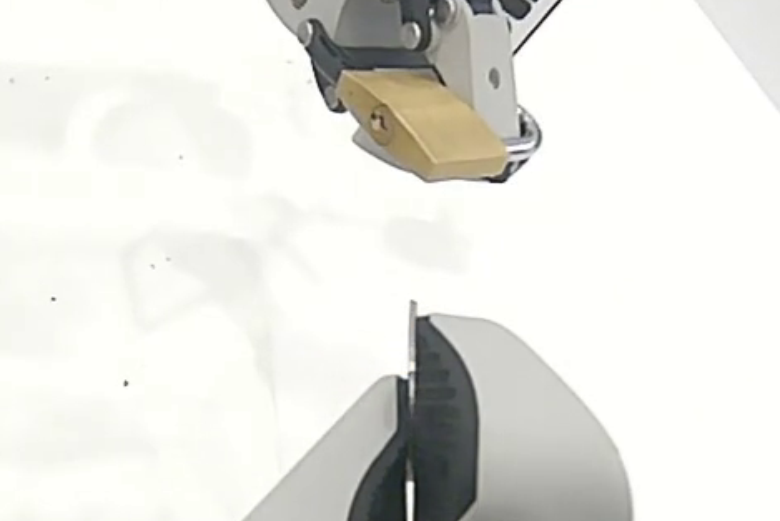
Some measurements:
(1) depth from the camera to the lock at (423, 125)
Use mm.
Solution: Its depth is about 225 mm.
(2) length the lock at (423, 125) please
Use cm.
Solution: That's around 5.4 cm.
